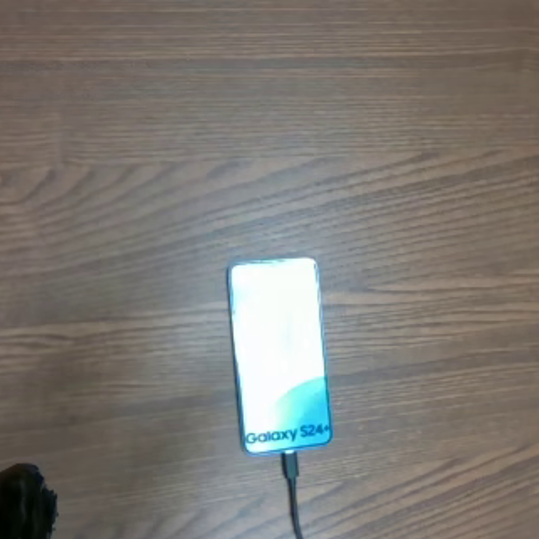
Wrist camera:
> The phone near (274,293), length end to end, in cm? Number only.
15.5
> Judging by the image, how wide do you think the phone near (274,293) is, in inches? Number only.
2.9
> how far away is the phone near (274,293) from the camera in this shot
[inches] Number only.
17.9
